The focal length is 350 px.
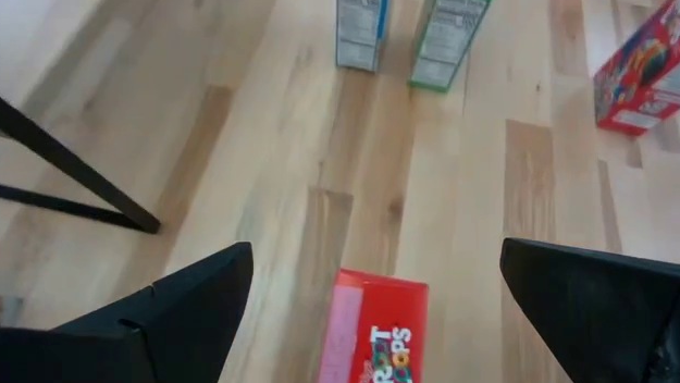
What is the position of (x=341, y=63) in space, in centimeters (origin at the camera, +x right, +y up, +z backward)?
(0.1, 13.5, -37.4)

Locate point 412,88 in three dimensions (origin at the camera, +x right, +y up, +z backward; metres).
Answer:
(0.079, 0.111, -0.380)

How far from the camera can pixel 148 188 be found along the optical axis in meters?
0.317

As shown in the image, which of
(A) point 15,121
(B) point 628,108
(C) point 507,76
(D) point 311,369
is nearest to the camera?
(A) point 15,121

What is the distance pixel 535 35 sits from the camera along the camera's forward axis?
0.420 metres

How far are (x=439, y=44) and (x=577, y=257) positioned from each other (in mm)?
281

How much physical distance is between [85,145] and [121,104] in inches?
2.06

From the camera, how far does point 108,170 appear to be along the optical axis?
32.1 cm

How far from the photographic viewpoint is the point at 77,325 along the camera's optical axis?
2.37 inches

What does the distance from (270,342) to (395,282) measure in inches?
5.44

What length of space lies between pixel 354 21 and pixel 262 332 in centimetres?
28.0

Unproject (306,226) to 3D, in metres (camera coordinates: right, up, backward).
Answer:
(-0.030, -0.032, -0.313)

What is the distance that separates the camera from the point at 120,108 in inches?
13.77

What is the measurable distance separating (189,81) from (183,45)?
5.1 centimetres

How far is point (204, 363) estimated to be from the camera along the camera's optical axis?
0.078 m

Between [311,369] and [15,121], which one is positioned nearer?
[15,121]

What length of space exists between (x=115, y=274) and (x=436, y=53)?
0.336 m

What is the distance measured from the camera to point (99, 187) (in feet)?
0.709

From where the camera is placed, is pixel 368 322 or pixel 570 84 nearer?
pixel 368 322

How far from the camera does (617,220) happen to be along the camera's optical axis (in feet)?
1.126

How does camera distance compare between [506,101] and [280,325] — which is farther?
[506,101]

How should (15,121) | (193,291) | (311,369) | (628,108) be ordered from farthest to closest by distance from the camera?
(628,108), (311,369), (15,121), (193,291)

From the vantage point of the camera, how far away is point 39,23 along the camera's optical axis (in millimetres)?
390
